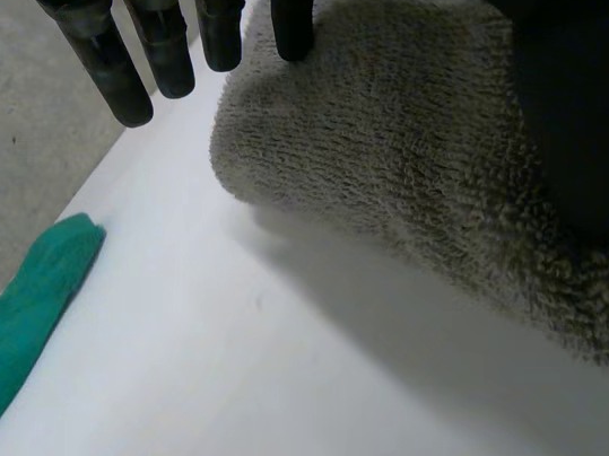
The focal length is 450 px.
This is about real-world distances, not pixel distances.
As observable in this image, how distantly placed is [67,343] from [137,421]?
14.8 centimetres

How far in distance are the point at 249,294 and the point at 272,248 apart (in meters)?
0.027

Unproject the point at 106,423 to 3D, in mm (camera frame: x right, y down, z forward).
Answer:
(-108, 107, 242)

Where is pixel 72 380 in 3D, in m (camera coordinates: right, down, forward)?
(-0.154, 0.102, 0.295)

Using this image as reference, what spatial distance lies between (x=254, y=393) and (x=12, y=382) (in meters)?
0.278

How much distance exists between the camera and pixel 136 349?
26.5 cm

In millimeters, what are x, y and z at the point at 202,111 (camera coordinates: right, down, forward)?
(-103, -119, 450)

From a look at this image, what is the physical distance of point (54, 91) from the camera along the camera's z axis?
58.4 centimetres

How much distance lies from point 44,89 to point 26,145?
77 mm

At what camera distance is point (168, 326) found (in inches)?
10.05

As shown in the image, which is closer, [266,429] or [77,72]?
[266,429]

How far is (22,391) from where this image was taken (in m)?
0.353

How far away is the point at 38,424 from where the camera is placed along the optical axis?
295 millimetres

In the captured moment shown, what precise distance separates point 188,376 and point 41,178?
1.670 ft

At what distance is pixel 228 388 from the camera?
7.83 inches

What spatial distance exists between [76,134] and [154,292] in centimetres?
42.5

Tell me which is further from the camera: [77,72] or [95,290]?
[77,72]

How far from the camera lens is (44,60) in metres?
0.568

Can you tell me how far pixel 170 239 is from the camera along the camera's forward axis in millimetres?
320

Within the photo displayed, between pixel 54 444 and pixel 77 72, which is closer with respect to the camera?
pixel 54 444

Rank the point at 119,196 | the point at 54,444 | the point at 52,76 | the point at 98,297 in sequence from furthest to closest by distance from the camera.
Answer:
the point at 52,76
the point at 119,196
the point at 98,297
the point at 54,444

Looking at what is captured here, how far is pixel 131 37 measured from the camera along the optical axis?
607mm

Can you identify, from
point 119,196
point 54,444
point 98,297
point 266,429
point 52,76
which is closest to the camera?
point 266,429
